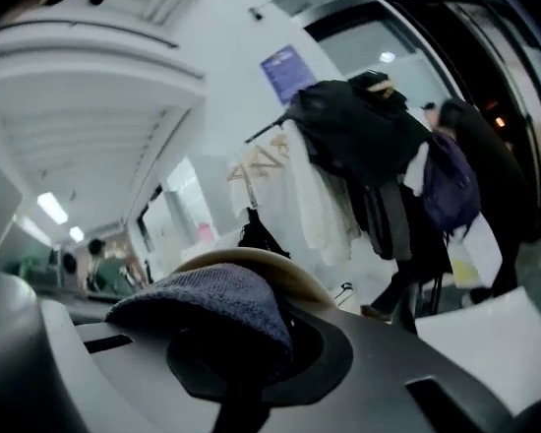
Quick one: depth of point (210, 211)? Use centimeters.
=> ~99.6 cm
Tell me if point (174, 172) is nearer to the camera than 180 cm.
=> yes
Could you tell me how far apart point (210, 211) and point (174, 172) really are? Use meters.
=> ~0.515 m
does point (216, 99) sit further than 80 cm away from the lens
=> yes
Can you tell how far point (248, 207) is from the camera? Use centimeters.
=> ~84.2 cm
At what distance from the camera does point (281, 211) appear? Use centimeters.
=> ~111.1 cm
